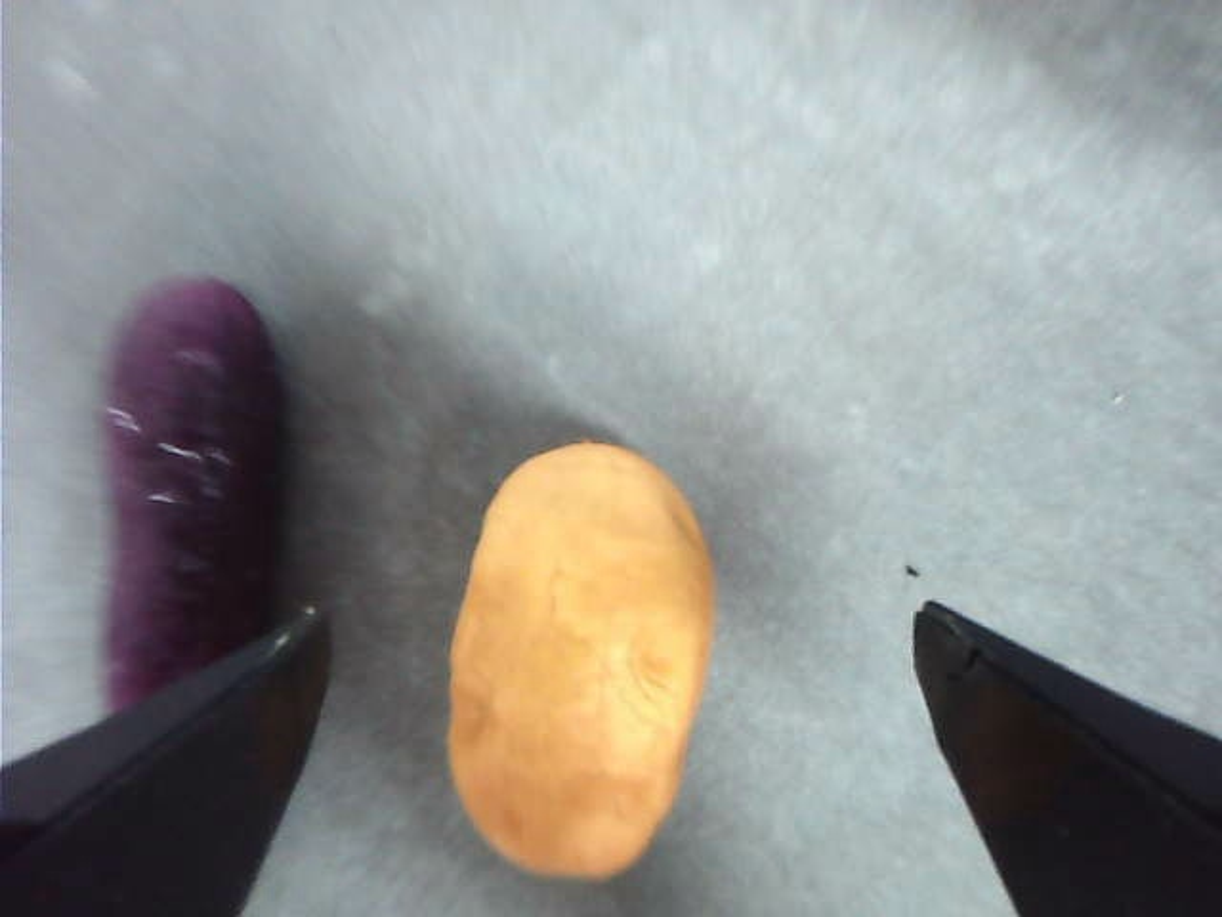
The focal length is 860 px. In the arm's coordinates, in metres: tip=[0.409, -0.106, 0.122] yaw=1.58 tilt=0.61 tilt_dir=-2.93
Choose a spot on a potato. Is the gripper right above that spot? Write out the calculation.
Potato: pixel (581, 656)
Where the gripper would land: (663, 646)
Gap right in the picture: about -0.017 m
Gap up in the picture: about -0.002 m
Picture right, in the arm's axes = (cos(yaw), sin(yaw)) = (cos(1.58), sin(1.58)) = (-0.009, 1.000)
Picture up, in the arm's axes = (-sin(yaw), cos(yaw)) = (-1.000, -0.009)
Move = gap right * picture right + gap up * picture up = -0.017 * (-0.009, 1.000) + (-0.002) * (-1.000, -0.009) = (0.002, -0.017) m
Target = tip + move = (0.409, -0.106) + (0.002, -0.017) = (0.411, -0.123) m
Distance to move = sqrt(0.002^2 + (-0.017)^2) = 0.017 m
Lined up (within 0.02 m)? 0.017 < 0.02, so yes
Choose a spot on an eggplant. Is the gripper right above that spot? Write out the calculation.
Eggplant: pixel (186, 490)
Where the gripper would land: (663, 646)
Gap right in the picture: about -0.123 m
Gap up in the picture: about 0.041 m
Picture right, in the arm's axes = (cos(yaw), sin(yaw)) = (cos(1.58), sin(1.58)) = (-0.009, 1.000)
Picture up, in the arm's axes = (-sin(yaw), cos(yaw)) = (-1.000, -0.009)
Move = gap right * picture right + gap up * picture up = -0.123 * (-0.009, 1.000) + 0.041 * (-1.000, -0.009) = (-0.040, -0.123) m
Target = tip + move = (0.409, -0.106) + (-0.040, -0.123) = (0.369, -0.229) m
Distance to move = sqrt((-0.040)^2 + (-0.123)^2) = 0.129 m
Lined up (within 0.02 m)? 0.129 >= 0.02, so no
